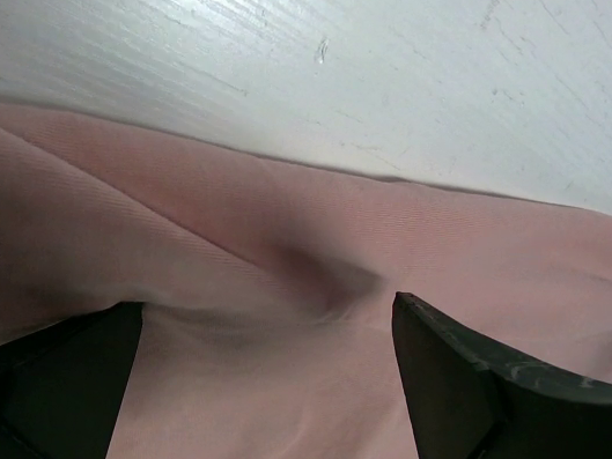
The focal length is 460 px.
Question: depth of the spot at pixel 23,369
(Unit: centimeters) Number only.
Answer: 8.1

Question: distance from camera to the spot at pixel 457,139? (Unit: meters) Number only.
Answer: 0.182

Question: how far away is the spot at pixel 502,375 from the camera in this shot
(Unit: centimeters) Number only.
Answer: 8.0

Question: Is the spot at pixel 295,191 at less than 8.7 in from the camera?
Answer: yes

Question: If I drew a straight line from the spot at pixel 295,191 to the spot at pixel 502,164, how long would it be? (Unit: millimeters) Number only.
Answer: 105

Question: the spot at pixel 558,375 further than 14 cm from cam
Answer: no

